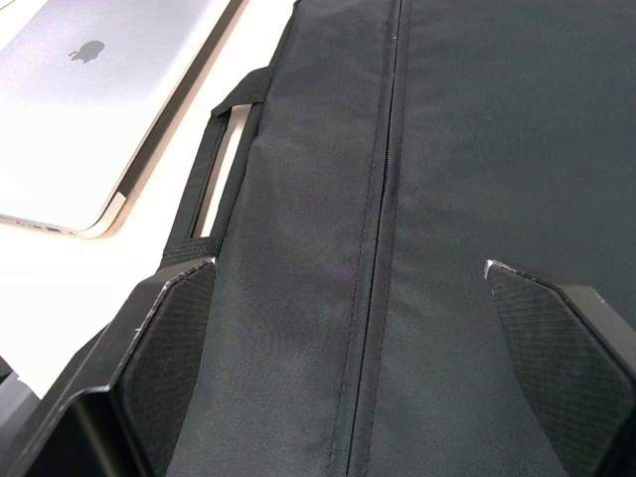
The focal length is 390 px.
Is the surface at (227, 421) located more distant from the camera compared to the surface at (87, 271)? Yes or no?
no

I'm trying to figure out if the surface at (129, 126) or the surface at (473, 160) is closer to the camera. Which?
the surface at (473, 160)

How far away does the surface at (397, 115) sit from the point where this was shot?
23.7 centimetres

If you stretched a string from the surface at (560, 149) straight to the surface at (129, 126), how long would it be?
27.3 centimetres

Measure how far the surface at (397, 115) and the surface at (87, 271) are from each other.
20.2 centimetres

